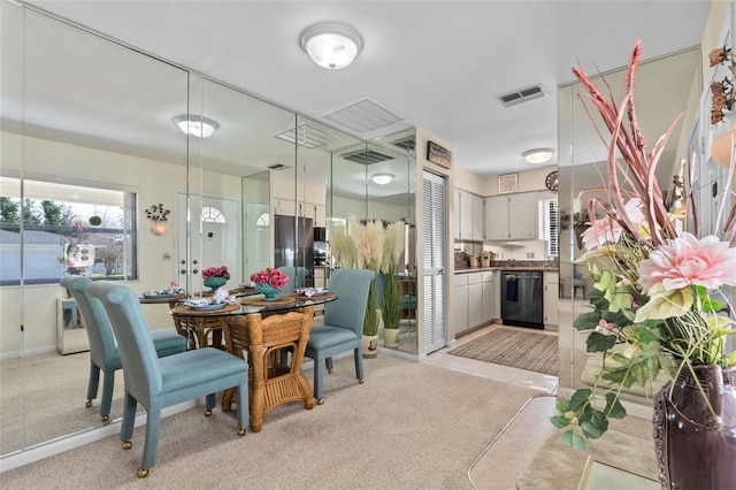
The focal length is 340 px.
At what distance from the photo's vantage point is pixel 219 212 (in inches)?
111

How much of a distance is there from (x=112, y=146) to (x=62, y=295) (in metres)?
1.03

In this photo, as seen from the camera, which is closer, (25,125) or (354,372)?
(25,125)

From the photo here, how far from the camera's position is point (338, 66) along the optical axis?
232 centimetres

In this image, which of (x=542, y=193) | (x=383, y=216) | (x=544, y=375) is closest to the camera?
(x=544, y=375)

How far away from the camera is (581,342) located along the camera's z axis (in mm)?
2795

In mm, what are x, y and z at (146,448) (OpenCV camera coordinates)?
(-1184, 1085, 1802)

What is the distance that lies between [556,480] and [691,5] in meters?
2.62

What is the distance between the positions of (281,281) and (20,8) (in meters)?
2.25

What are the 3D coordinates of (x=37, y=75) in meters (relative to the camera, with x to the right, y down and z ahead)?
(-2.01, -1.03, 2.04)

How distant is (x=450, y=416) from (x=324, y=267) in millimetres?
2058

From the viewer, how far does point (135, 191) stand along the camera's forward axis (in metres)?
2.40

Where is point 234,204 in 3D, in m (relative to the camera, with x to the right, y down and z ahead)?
(-1.16, -0.35, 2.91)

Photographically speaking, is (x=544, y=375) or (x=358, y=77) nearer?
(x=358, y=77)

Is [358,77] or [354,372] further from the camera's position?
[354,372]

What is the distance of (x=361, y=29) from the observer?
2.12 meters

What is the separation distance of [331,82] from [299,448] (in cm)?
268

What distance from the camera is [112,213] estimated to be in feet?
7.56

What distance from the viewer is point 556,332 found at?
501 cm

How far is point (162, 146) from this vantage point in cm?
254

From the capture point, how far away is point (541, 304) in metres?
5.27

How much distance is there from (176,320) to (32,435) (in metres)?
0.96

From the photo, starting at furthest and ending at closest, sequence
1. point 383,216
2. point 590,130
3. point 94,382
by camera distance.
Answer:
1. point 383,216
2. point 590,130
3. point 94,382
